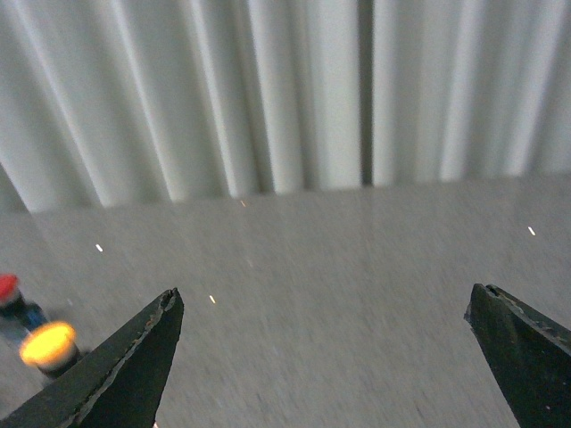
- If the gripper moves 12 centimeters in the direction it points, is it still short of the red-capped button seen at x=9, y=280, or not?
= Yep.
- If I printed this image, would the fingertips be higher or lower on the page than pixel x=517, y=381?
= Higher.
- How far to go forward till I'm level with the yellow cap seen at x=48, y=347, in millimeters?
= 116
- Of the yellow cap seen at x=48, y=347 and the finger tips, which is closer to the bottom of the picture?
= The yellow cap seen at x=48, y=347.
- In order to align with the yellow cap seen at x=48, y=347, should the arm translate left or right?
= left
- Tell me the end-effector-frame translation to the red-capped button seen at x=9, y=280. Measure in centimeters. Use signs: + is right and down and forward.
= [-29.2, 16.6, 20.3]
